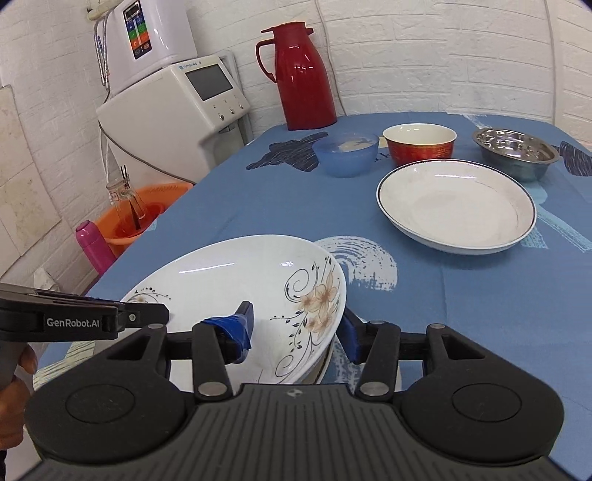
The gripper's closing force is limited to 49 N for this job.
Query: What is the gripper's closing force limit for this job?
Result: The closing force limit is 49 N.
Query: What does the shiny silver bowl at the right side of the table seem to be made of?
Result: It seems to be made of metal, probably stainless steel.
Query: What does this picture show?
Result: A black gripper is at a floral-patterned white dish on a table that also holds a plate, several bowls and a red jug.
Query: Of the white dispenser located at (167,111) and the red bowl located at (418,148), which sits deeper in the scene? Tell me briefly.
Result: That would be the white dispenser.
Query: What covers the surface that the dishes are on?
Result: A blue patterned tablecloth
